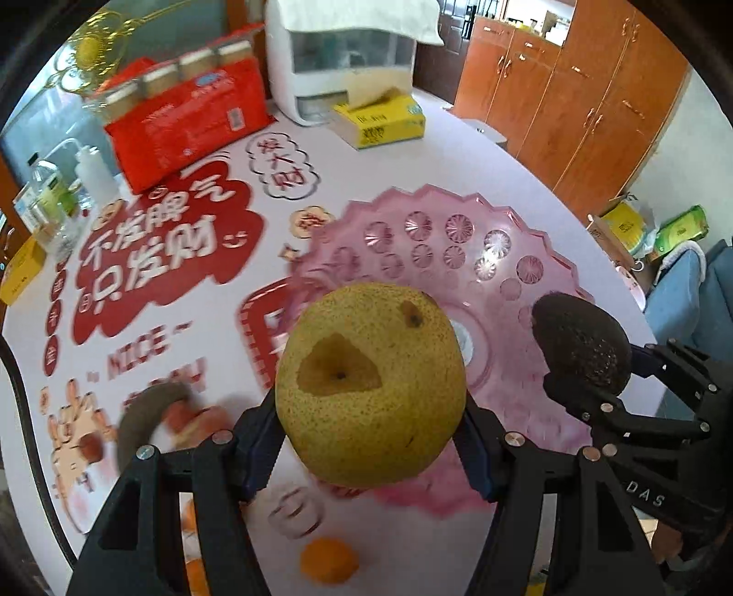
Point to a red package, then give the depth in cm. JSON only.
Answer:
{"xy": [188, 124], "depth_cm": 31.1}

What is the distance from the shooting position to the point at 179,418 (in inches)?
7.07

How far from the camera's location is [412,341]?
7.7 cm

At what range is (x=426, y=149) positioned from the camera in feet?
1.336

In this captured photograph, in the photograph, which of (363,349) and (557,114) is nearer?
(363,349)

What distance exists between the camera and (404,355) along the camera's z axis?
0.076 meters

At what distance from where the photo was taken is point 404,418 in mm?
71

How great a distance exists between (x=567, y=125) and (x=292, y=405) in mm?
1876

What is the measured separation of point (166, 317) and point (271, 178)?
0.765ft

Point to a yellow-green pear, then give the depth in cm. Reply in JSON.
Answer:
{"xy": [369, 385], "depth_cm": 7.4}

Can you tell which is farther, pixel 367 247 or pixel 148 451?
pixel 367 247

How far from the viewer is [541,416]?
0.611 feet

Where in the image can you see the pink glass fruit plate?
(458, 239)

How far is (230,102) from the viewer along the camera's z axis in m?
0.335

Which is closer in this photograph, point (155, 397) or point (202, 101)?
point (155, 397)

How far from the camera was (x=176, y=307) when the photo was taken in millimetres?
253

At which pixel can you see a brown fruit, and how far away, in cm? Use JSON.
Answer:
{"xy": [147, 417], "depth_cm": 17.9}

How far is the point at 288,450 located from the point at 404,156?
0.422m

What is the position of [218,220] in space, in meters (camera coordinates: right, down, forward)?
(-0.187, -0.116, 0.312)

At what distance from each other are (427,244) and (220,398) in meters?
0.242

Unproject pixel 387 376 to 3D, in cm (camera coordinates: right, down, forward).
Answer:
(0.6, 1.7, 7.4)
